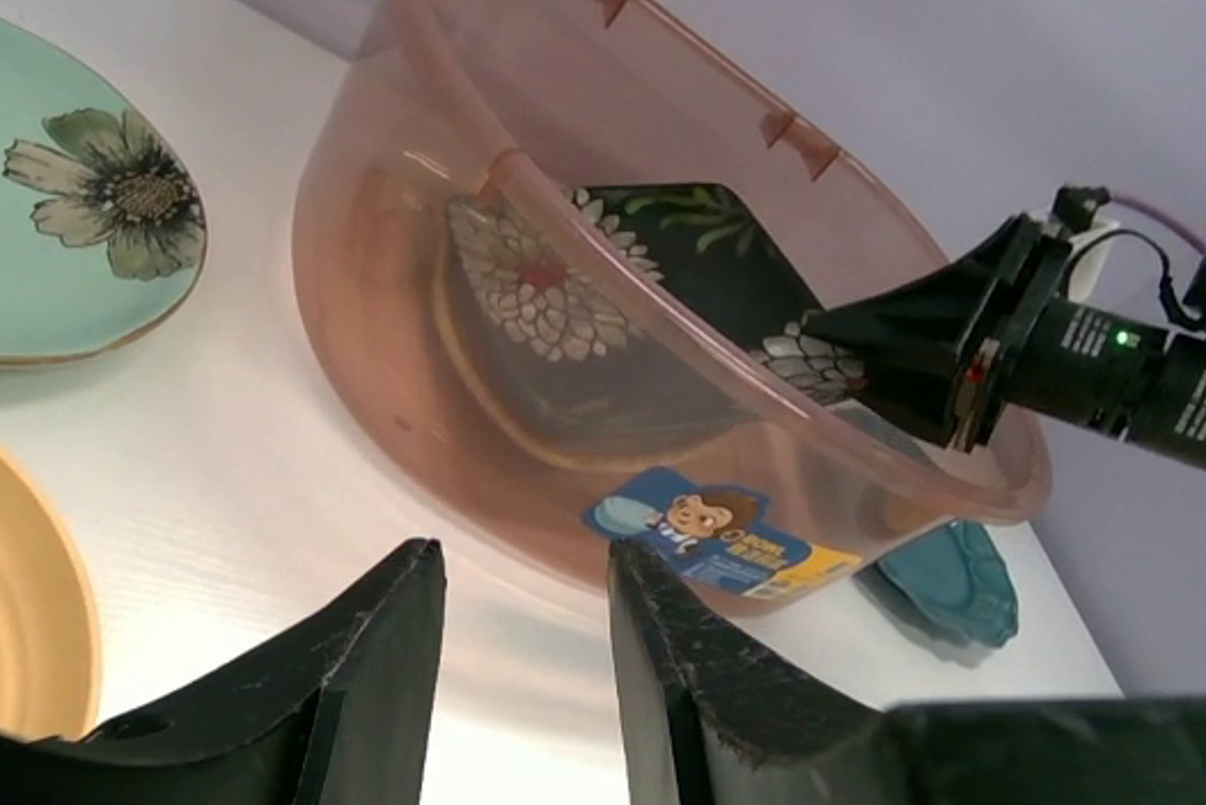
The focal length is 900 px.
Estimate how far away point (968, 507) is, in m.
0.356
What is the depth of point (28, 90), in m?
0.378
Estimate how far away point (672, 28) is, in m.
0.525
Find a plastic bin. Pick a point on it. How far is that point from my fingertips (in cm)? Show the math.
Where the fingertips would meet: at (521, 553), depth ≈ 14.9 cm
Plastic bin: at (517, 76), depth ≈ 53.4 cm
Ahead = object depth - fingertip depth = 53.4 - 14.9 = 38.5 cm
Right of the fingertips ≈ -1.8 cm
Down from the fingertips ≈ -24.2 cm
Straight-line distance = √(ahead² + right² + down²) = √(38.5² + (-1.8)² + (-24.2)²) = 45.5 cm
